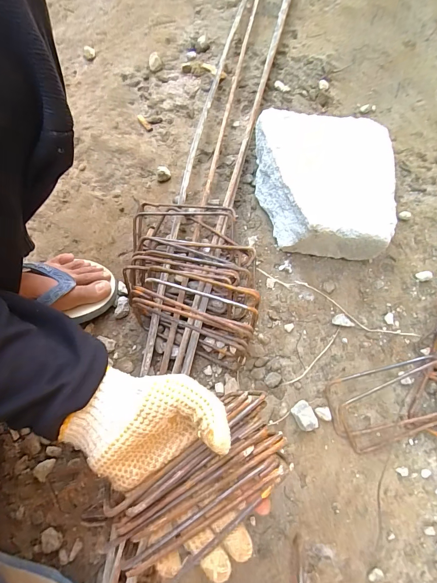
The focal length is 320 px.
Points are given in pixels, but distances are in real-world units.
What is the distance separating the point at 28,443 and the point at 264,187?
0.47 meters

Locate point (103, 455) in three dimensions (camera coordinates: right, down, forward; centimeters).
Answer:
(-8.6, 12.2, 23.4)

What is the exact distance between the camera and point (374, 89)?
59.0cm

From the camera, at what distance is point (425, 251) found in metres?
0.48

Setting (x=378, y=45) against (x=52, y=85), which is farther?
(x=378, y=45)

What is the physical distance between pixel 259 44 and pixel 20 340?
68.0 centimetres

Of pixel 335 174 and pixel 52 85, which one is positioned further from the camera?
pixel 335 174

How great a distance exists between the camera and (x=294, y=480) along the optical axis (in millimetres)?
381

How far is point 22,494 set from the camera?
37.5cm

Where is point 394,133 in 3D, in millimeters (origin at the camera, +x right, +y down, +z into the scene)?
(306, -274, 549)

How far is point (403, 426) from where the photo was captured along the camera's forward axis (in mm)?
395

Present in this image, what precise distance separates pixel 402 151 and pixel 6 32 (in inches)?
22.20

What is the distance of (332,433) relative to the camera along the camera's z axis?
1.308ft

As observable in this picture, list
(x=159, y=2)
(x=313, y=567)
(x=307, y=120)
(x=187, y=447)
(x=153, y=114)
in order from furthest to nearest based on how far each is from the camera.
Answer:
(x=159, y=2), (x=153, y=114), (x=307, y=120), (x=313, y=567), (x=187, y=447)

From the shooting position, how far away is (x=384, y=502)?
0.38 m

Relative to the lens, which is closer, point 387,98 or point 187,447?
point 187,447

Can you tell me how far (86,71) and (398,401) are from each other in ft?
2.58

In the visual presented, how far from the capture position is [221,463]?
0.854ft

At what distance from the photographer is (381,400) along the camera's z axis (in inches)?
16.15

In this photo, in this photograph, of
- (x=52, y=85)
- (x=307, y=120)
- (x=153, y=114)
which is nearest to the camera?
(x=52, y=85)

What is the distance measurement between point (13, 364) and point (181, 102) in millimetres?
542

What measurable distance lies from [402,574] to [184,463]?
0.31m

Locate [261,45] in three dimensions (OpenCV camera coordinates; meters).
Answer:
(0.084, -0.476, 0.610)
